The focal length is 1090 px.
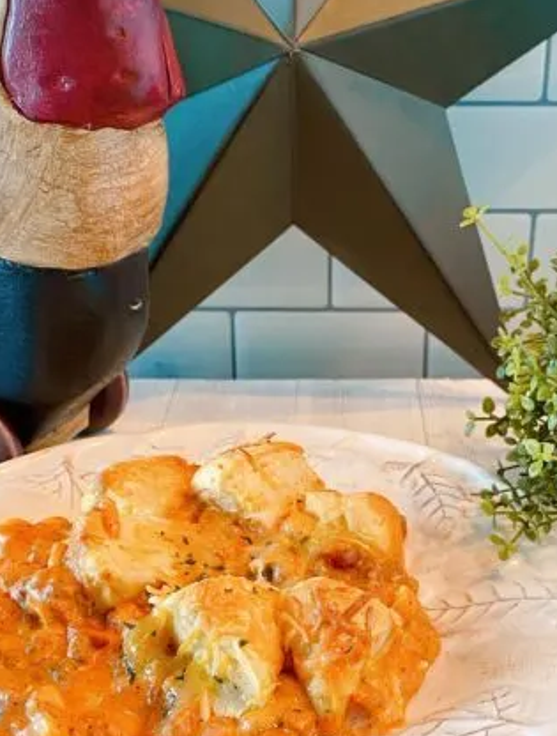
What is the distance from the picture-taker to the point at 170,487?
23.2 inches

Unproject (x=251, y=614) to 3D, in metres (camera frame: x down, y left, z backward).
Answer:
(0.11, 0.01, -0.48)

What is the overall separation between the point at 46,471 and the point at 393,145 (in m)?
0.38

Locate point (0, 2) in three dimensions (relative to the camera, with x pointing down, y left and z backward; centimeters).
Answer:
(-21, 16, -62)

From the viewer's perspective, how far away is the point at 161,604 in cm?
50

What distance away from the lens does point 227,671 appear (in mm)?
463

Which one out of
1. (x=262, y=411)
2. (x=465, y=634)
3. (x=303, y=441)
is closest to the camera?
(x=465, y=634)

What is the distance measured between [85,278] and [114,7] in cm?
16

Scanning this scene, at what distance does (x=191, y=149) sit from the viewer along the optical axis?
2.81ft

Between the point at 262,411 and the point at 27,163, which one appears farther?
the point at 262,411

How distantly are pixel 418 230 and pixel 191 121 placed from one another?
198mm

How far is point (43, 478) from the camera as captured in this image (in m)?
0.66

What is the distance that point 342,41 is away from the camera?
0.83 m

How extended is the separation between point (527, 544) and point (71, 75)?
1.18ft

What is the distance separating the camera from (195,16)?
2.73 ft

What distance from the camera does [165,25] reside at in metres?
0.65

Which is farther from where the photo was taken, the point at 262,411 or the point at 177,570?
the point at 262,411

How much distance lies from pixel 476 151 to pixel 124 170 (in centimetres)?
45

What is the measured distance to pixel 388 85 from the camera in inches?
33.6

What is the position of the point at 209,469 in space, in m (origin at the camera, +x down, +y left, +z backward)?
(0.05, 0.04, -0.59)

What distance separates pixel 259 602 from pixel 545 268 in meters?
0.62

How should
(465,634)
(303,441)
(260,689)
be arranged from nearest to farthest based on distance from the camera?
(260,689) → (465,634) → (303,441)

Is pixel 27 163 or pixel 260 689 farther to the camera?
pixel 27 163
